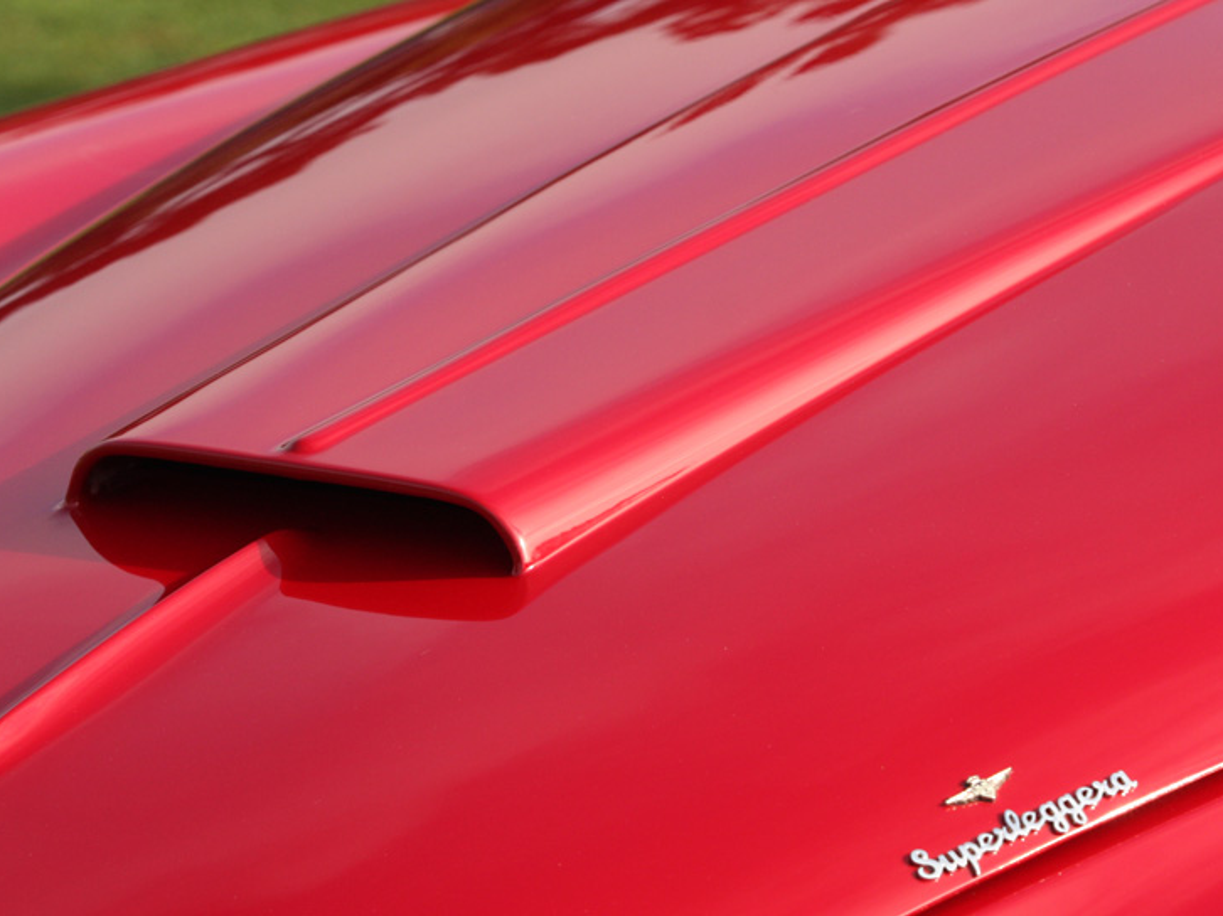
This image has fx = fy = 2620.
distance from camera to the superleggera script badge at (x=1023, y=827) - 125cm
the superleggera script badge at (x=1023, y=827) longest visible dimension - 11cm
